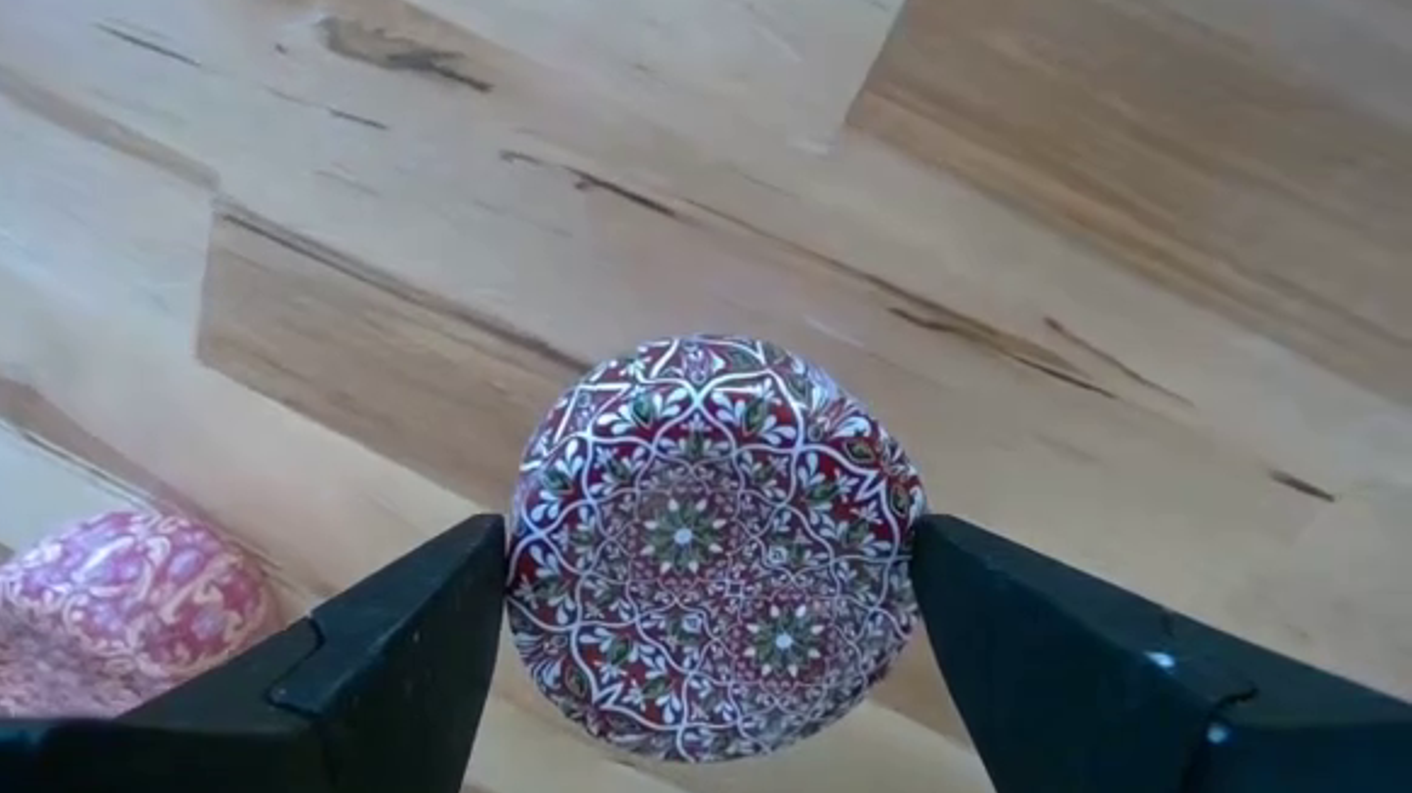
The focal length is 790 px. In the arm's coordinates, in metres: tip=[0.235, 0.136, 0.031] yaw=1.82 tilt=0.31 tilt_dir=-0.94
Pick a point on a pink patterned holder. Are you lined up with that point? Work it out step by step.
Pink patterned holder: pixel (716, 542)
Where the gripper would land: (727, 544)
Error right in the image ~ -0.001 m
Error up in the image ~ 0.003 m
Image right, in the arm's axes = (cos(yaw), sin(yaw)) = (cos(1.82), sin(1.82)) = (-0.247, 0.969)
Image up, in the arm's axes = (-sin(yaw), cos(yaw)) = (-0.969, -0.247)
Move = error right * image right + error up * image up = -0.001 * (-0.247, 0.969) + 0.003 * (-0.969, -0.247) = (-0.003, -0.002) m
Goal = tip + move = (0.235, 0.136) + (-0.003, -0.002) = (0.232, 0.134) m
Length of the move = sqrt((-0.003)**2 + (-0.002)**2) = 0.004 m
Lined up (within 0.02 m)? 0.004 < 0.02, so yes
